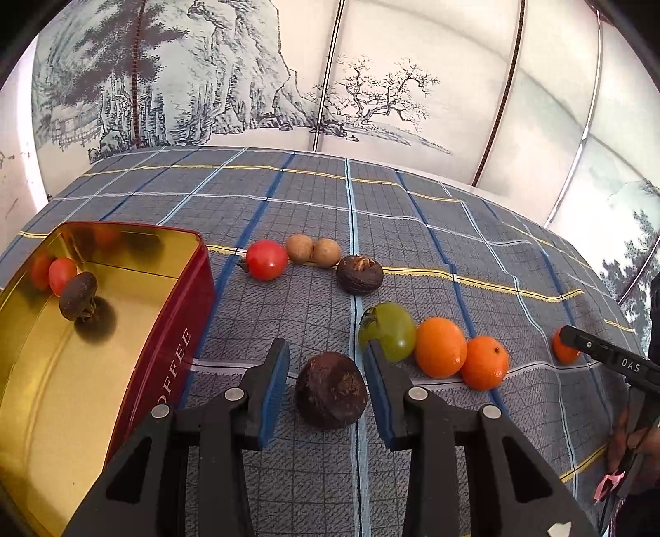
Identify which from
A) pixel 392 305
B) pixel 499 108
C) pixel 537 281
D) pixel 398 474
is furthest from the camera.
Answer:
pixel 499 108

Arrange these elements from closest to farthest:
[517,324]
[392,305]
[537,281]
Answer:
[392,305] → [517,324] → [537,281]

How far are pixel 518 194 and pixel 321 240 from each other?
2.810 ft

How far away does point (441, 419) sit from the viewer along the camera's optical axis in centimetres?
6.2

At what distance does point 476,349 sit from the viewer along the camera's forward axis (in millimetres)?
146

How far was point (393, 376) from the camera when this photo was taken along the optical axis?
0.086 meters

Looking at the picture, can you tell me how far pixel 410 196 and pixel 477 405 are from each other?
1.074 ft

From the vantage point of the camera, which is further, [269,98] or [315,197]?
[269,98]

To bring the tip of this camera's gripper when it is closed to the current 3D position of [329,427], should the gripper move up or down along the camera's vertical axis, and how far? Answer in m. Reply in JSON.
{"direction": "down", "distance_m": 0.034}

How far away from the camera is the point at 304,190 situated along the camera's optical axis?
1.072 ft

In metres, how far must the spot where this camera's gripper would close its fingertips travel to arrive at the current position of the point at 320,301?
0.061

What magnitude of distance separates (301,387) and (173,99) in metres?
0.692

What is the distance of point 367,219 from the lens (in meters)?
0.293

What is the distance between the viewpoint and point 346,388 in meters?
0.103

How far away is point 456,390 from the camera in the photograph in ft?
0.481

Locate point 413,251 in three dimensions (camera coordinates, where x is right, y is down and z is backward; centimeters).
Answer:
(9.1, -3.1, -26.0)

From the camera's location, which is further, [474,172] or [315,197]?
[474,172]

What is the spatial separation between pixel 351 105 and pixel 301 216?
451 mm

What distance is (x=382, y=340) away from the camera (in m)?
0.142

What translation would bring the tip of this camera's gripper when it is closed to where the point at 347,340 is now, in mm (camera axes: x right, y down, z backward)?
(13, 5, -37)

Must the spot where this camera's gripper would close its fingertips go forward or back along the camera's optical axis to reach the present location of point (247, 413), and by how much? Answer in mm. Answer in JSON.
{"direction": "back", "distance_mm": 63}

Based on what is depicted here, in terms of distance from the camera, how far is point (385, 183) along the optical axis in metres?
0.398

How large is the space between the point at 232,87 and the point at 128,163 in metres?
0.296

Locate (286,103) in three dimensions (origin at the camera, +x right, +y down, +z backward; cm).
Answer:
(-10.3, -43.1, -50.2)

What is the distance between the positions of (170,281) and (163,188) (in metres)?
0.208

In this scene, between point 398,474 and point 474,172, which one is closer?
point 398,474

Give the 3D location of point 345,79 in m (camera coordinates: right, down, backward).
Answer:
(0.040, -0.487, -0.473)
